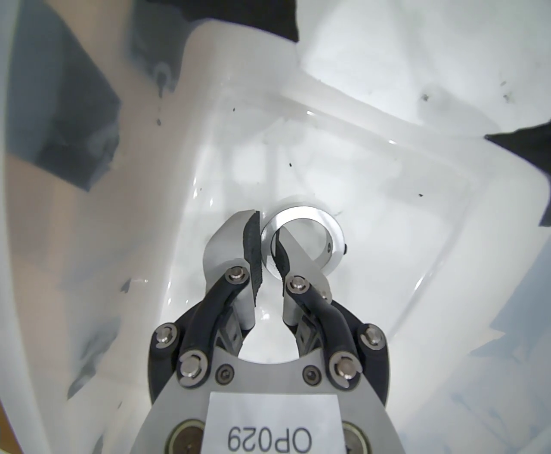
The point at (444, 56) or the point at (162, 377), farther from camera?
the point at (444, 56)
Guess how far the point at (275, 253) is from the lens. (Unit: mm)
131 millimeters
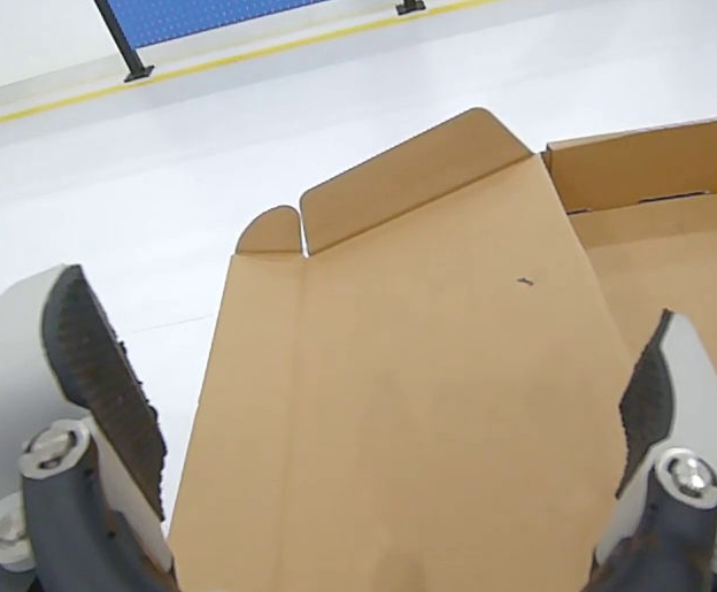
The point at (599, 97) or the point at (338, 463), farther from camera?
the point at (599, 97)
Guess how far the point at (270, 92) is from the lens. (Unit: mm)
2082 millimeters
